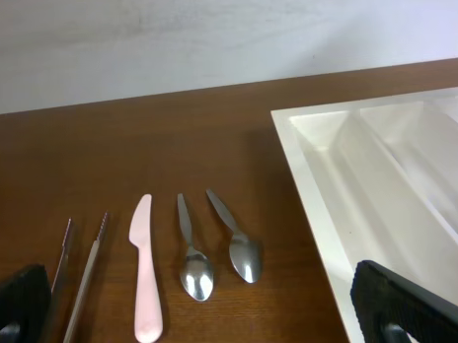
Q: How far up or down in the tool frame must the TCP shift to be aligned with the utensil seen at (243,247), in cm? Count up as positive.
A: -11.7
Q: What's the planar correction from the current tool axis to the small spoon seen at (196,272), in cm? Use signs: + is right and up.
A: (-0.5, -12.6)
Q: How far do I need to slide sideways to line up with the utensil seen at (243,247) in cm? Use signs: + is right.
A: 3.6
